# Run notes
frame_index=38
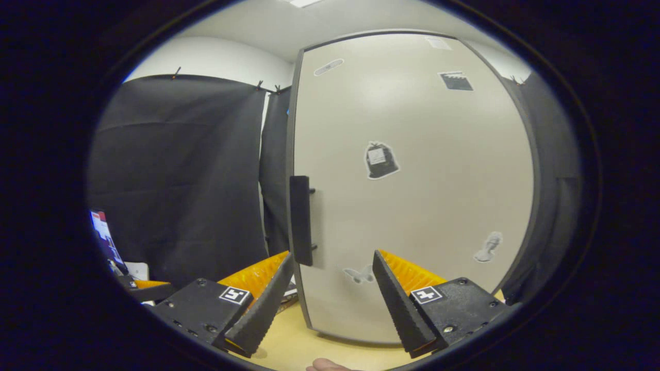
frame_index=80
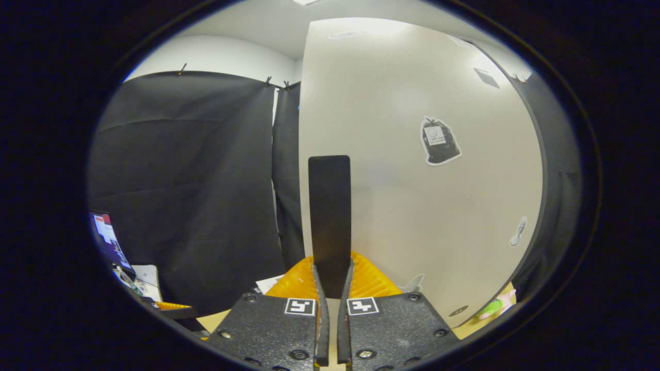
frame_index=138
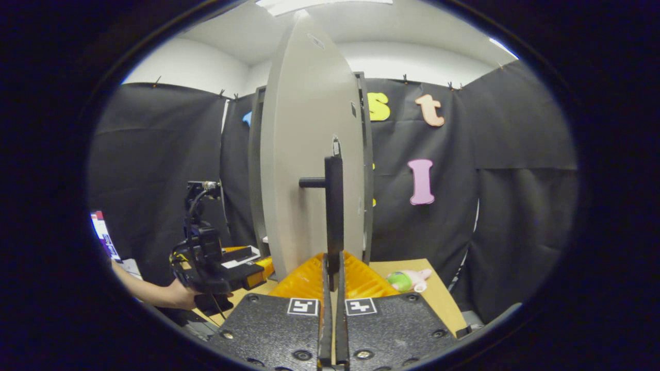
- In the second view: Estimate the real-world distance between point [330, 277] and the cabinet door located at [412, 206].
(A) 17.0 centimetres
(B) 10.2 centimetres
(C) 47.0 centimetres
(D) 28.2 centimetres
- B
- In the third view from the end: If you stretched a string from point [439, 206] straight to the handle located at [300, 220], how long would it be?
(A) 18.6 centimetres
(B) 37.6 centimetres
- A
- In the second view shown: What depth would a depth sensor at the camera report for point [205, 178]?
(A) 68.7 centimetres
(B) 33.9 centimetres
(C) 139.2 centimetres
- A
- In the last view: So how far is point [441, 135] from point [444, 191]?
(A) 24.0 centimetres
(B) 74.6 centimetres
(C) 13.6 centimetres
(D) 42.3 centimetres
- D
